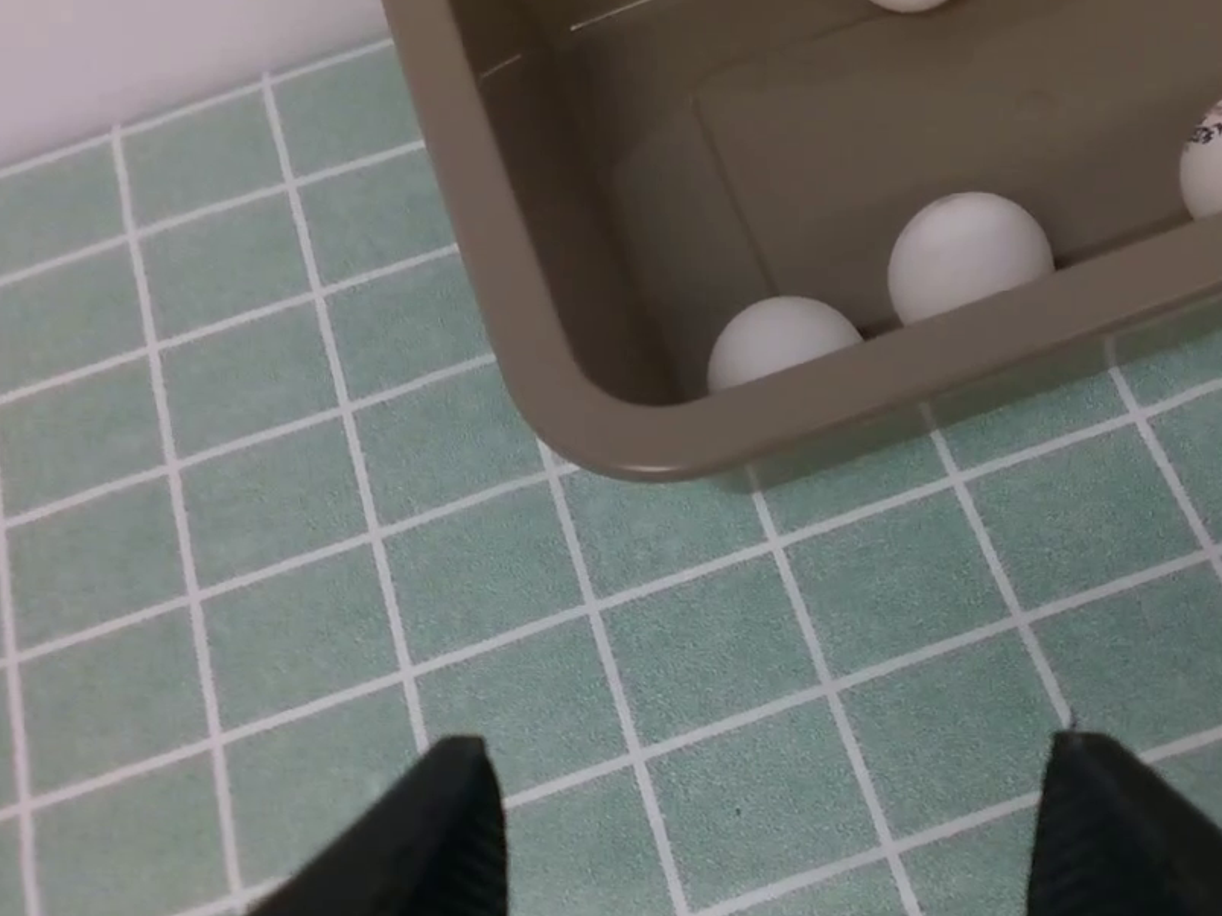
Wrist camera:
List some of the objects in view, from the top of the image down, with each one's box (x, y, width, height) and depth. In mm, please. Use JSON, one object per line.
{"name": "white ball", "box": [887, 193, 168, 131], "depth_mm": 319}
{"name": "white ball", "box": [706, 297, 155, 96], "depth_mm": 319}

